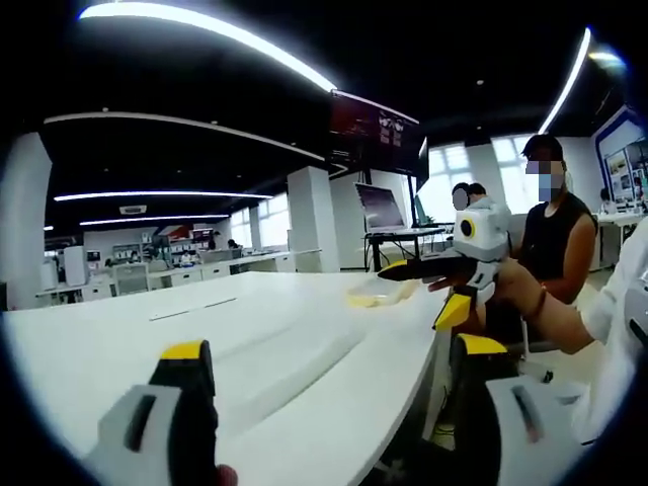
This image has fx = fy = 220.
Out of the spot at pixel (461, 357) and the spot at pixel (512, 247), which is closer in?
=> the spot at pixel (461, 357)
Along the viewing direction, how far away is the spot at pixel (301, 404)?
=> 0.156 metres
Which would the camera see as farther away: the spot at pixel (501, 288) or the spot at pixel (169, 222)?
=> the spot at pixel (169, 222)
Quick one: depth of the spot at pixel (319, 302)?
=> 0.513 metres
